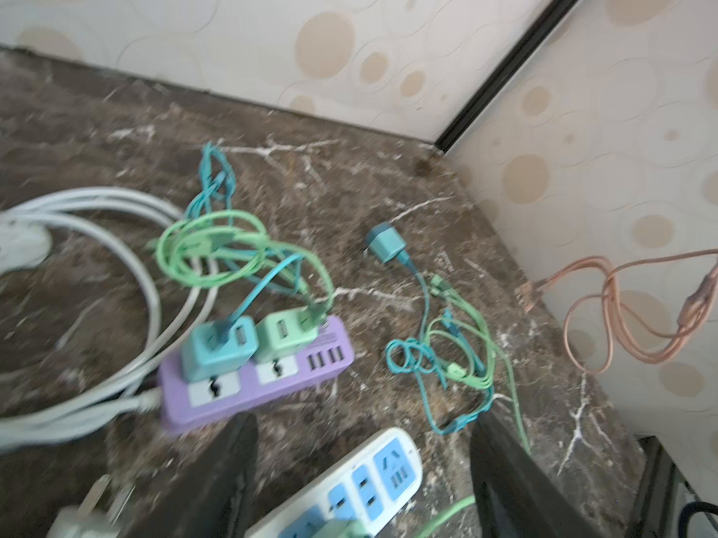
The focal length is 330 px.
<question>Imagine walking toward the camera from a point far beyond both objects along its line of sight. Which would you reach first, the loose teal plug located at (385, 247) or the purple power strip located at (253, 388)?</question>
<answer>the loose teal plug</answer>
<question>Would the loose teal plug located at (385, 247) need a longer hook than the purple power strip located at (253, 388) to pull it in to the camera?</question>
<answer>yes</answer>
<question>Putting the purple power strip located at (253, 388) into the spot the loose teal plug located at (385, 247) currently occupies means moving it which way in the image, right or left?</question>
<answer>right</answer>
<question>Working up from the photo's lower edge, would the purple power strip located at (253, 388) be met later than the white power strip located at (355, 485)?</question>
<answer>yes</answer>
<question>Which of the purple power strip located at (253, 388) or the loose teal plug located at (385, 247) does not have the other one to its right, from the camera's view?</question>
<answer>the loose teal plug</answer>
